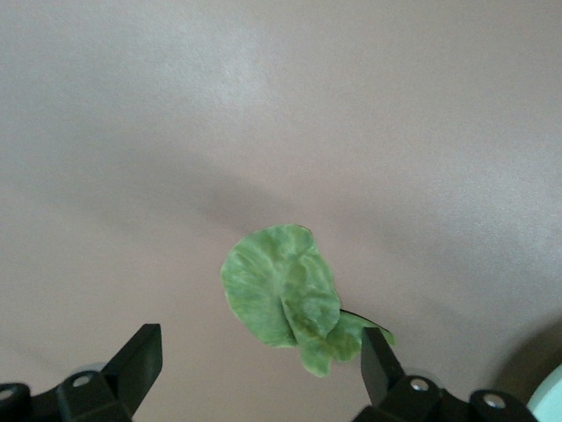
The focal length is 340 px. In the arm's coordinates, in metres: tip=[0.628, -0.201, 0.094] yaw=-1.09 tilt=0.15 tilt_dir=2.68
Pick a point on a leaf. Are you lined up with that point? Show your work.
Leaf: at (277, 280)
Spot straight below the gripper: (285, 273)
Gap right in the image ≈ -0.005 m
Gap up in the image ≈ -0.006 m
Image right, in the arm's axes = (cos(yaw), sin(yaw)) = (cos(-1.09), sin(-1.09)) = (0.462, -0.887)
Image up, in the arm's axes = (-sin(yaw), cos(yaw)) = (0.887, 0.462)
Move = gap right * image right + gap up * image up = -0.005 * (0.462, -0.887) + (-0.006) * (0.887, 0.462) = (-0.008, 0.002) m
Target = tip + move = (0.628, -0.201) + (-0.008, 0.002) = (0.620, -0.199) m
Distance to move = sqrt((-0.008)^2 + 0.002^2) = 0.008 m
Lined up (within 0.02 m)? 0.008 < 0.02, so yes
